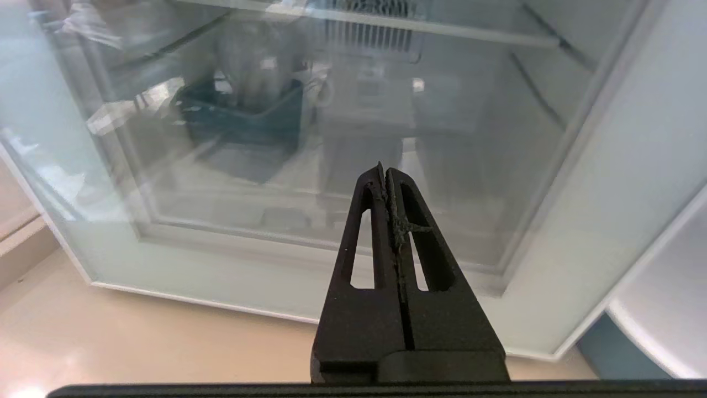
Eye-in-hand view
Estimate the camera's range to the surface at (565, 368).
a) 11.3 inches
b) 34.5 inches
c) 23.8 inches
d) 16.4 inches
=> a
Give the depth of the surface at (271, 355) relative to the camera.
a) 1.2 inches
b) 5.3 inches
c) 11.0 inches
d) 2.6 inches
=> c
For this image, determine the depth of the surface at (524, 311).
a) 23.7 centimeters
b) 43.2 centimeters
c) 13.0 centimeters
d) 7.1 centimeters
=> a
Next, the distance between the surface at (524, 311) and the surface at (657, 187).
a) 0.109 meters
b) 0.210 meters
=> a
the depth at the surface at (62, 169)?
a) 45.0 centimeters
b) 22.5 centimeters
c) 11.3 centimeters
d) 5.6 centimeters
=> b
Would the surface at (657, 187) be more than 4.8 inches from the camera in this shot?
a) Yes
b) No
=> a
